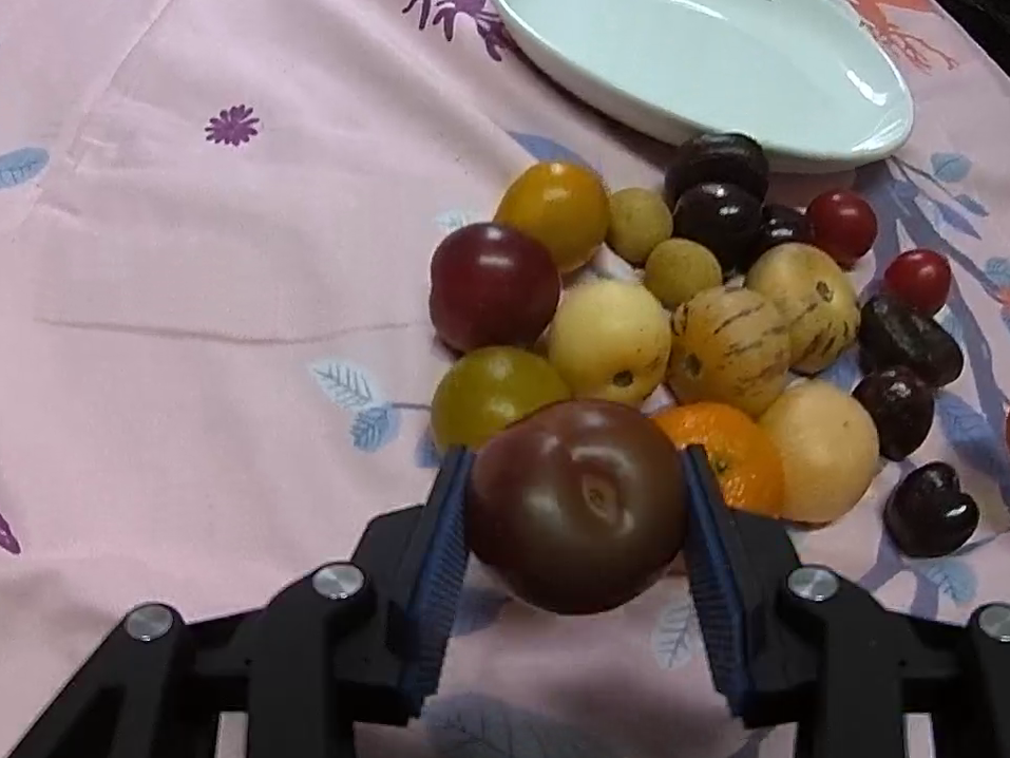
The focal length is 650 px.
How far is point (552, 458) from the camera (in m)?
0.10
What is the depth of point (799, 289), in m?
0.21
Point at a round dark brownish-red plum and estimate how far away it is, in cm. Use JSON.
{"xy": [576, 504], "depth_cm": 9.7}
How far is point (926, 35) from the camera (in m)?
0.49
